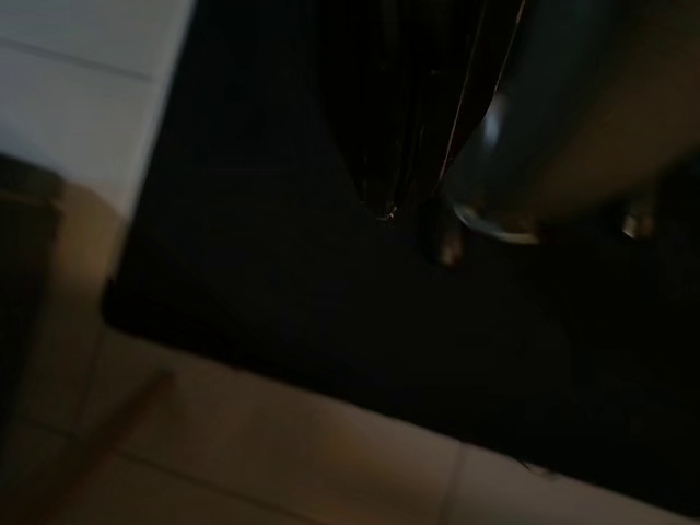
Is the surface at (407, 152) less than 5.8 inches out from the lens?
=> yes
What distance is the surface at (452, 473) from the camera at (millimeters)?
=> Looks like 597 millimeters.
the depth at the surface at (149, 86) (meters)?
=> Around 0.630 meters.
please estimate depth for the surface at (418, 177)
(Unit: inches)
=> Maybe 3.5 inches.
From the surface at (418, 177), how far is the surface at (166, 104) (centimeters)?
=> approx 64.7 centimeters
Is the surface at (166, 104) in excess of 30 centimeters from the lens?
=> yes
